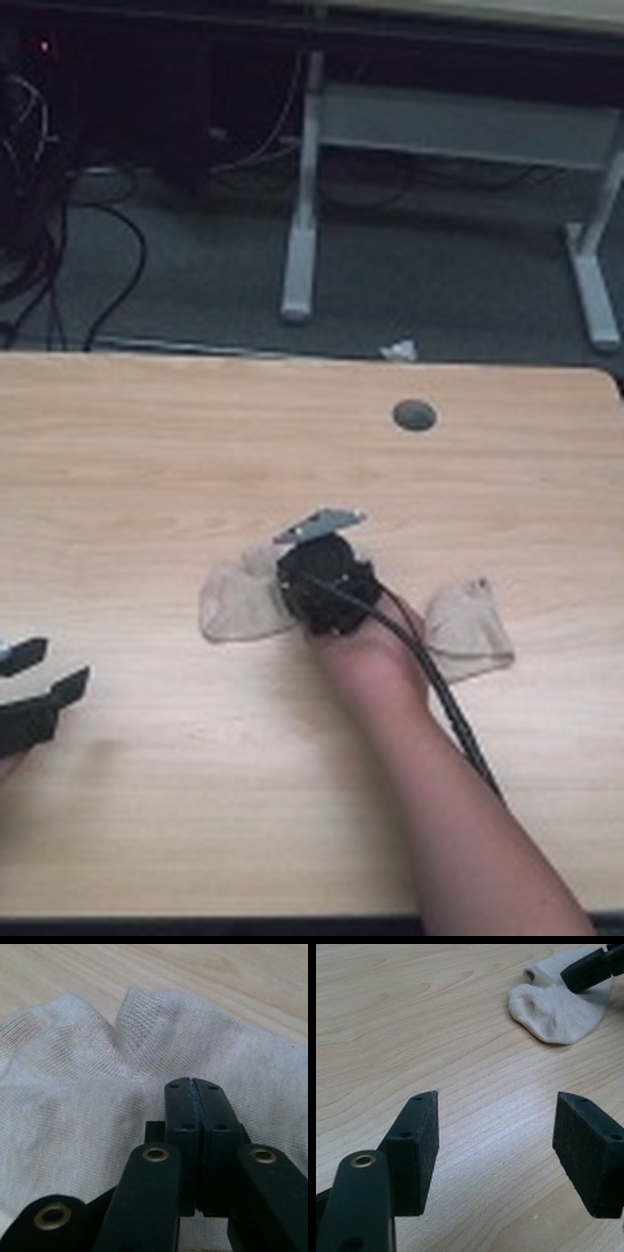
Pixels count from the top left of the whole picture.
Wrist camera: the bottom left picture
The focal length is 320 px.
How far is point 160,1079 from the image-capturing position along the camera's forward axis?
0.333 feet

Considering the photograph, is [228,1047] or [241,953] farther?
[241,953]

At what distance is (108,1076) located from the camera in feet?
0.330

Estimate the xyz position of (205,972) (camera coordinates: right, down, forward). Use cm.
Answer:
(2.4, -5.8, 14.4)

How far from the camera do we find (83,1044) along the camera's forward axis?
0.340 feet

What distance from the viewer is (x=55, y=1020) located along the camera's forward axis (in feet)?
0.354

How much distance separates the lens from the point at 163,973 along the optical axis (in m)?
0.143

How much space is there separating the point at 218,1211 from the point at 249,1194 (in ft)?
0.047

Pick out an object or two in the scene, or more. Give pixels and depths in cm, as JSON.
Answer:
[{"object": "knit cloth", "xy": [76, 1111], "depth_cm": 9.4}]

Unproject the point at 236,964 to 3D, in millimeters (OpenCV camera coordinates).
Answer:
(39, -63, 146)

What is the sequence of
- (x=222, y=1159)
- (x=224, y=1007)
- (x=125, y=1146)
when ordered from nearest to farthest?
1. (x=222, y=1159)
2. (x=125, y=1146)
3. (x=224, y=1007)

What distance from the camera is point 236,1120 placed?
7.4 cm

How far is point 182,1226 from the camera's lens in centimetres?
8.7

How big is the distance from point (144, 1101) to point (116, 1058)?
18mm

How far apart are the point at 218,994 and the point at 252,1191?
0.333ft

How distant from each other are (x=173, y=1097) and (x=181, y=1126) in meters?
0.014

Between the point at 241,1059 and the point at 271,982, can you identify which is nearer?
the point at 241,1059

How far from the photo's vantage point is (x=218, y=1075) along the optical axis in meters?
0.102
